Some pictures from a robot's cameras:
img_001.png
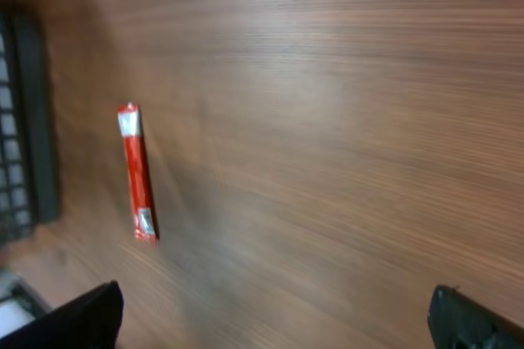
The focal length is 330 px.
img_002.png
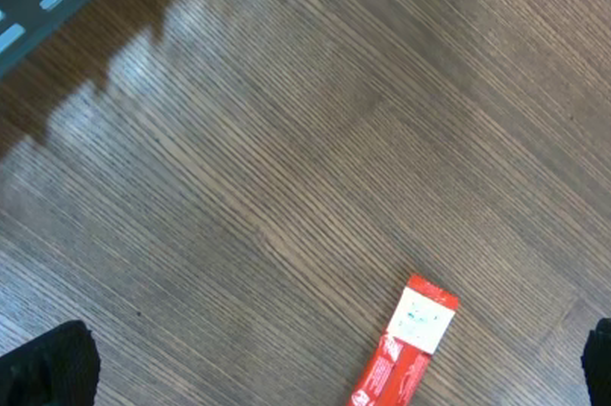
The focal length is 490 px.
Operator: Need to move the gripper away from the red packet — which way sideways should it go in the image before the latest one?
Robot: right
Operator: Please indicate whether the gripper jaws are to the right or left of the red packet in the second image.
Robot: left
